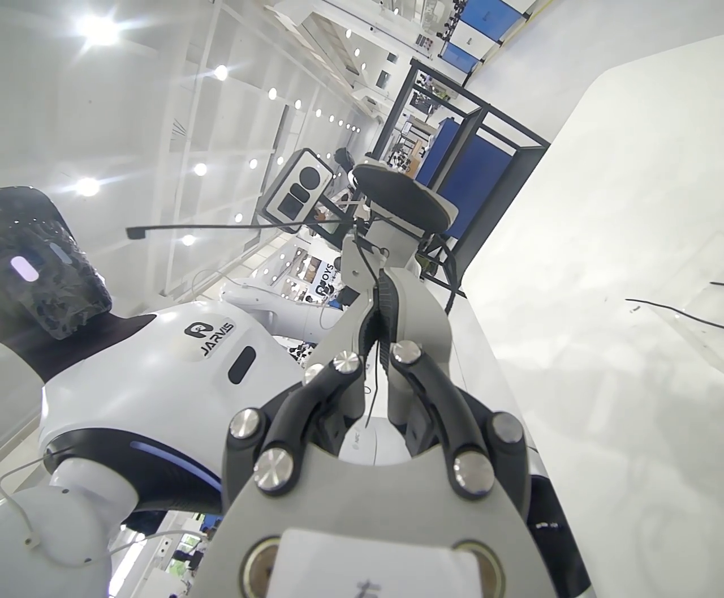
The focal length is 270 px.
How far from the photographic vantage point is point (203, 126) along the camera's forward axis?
3.973 metres

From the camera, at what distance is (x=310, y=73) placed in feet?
18.217

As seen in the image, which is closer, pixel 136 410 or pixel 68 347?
pixel 136 410

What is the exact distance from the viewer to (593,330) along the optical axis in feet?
1.119

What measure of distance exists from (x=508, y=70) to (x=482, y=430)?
4839 mm

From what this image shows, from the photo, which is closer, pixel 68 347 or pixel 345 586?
pixel 345 586

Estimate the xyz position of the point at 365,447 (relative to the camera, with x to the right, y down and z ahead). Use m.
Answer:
(0.008, 0.264, 0.452)

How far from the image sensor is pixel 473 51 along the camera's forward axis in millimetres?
4461

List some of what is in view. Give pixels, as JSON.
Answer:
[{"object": "zip tie", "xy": [227, 227]}]

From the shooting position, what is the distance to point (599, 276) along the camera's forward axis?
0.367 m

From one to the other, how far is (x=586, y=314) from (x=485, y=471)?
41.6 centimetres

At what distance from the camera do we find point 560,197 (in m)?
0.525

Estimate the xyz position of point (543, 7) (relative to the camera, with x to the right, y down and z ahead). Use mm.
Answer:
(2296, -3567, 3015)

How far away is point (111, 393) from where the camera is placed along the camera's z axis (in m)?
0.303

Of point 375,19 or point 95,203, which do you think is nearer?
point 95,203

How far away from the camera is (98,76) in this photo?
96.40 inches

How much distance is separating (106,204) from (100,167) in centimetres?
46.6

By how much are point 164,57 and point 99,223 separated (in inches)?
85.92
